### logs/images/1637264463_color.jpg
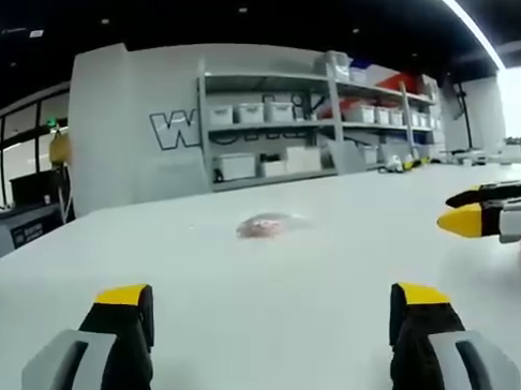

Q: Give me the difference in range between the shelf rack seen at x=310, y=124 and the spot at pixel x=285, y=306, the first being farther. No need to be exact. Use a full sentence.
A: The distance from the camera to the shelf rack seen at x=310, y=124 exceeds that to the spot at pixel x=285, y=306 by 2.6 metres.
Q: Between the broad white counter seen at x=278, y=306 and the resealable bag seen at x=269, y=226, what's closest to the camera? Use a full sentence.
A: Of the broad white counter seen at x=278, y=306 and the resealable bag seen at x=269, y=226, the camera is closer to the broad white counter.
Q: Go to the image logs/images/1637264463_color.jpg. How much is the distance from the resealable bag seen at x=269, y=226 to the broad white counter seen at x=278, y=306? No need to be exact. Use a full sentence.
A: The straight-line distance between the resealable bag seen at x=269, y=226 and the broad white counter seen at x=278, y=306 is 0.2 metres.
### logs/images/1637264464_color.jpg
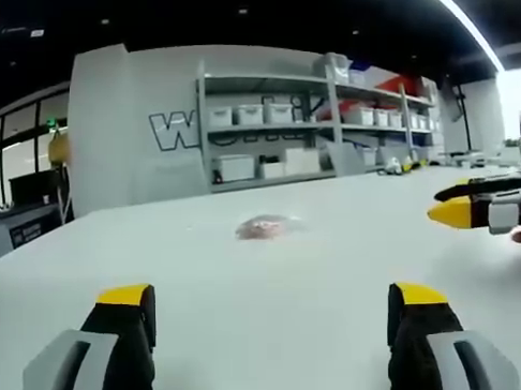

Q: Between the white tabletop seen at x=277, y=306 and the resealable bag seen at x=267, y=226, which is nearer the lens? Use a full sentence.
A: Between the white tabletop seen at x=277, y=306 and the resealable bag seen at x=267, y=226, the nearer to the camera turns out to be the white tabletop.
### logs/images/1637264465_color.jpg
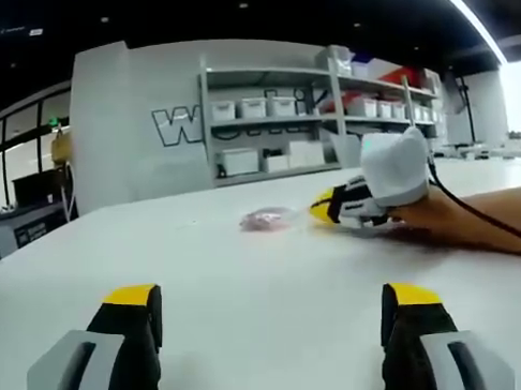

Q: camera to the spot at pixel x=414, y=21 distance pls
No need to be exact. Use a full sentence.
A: Measured from the camera, the spot at pixel x=414, y=21 is 2.4 metres away.
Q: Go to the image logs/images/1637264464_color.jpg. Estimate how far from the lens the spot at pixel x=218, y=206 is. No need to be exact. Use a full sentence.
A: Along the camera's viewing axis, the spot at pixel x=218, y=206 is 0.7 metres out.
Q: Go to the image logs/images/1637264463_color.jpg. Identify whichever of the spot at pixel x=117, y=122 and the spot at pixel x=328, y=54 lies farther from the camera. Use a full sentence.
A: In terms of distance to the camera, between the spot at pixel x=117, y=122 and the spot at pixel x=328, y=54 the larger belongs to the spot at pixel x=328, y=54.
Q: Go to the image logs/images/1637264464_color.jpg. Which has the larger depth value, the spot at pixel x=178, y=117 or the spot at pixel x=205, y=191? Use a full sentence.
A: Between the spot at pixel x=178, y=117 and the spot at pixel x=205, y=191, the more distant from the lens is the spot at pixel x=178, y=117.
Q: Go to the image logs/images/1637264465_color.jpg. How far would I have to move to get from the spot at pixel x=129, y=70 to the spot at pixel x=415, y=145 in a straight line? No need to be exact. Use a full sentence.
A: The straight-line distance between the spot at pixel x=129, y=70 and the spot at pixel x=415, y=145 is 3.3 metres.
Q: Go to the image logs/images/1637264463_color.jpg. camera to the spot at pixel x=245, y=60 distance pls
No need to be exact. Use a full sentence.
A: The z-distance from the camera to the spot at pixel x=245, y=60 is 3.0 metres.
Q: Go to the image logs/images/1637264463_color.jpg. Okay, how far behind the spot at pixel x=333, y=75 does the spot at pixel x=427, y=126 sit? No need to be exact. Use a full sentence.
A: Subtracting the depth of the spot at pixel x=333, y=75 from that of the spot at pixel x=427, y=126 gives 0.8 metres.
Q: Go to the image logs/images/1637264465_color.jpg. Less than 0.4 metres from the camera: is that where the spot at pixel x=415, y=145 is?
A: Yes.
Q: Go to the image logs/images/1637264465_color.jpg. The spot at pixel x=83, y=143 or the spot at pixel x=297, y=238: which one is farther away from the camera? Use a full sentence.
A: Of the pair the spot at pixel x=83, y=143 and the spot at pixel x=297, y=238, the one farther out is the spot at pixel x=83, y=143.
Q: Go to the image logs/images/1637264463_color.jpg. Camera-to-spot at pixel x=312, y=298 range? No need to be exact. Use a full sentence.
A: The camera is separated from the spot at pixel x=312, y=298 by 0.2 metres.
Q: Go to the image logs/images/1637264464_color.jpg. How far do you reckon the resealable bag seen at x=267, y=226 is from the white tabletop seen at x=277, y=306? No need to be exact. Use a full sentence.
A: Between the resealable bag seen at x=267, y=226 and the white tabletop seen at x=277, y=306, the distance is 0.2 metres.
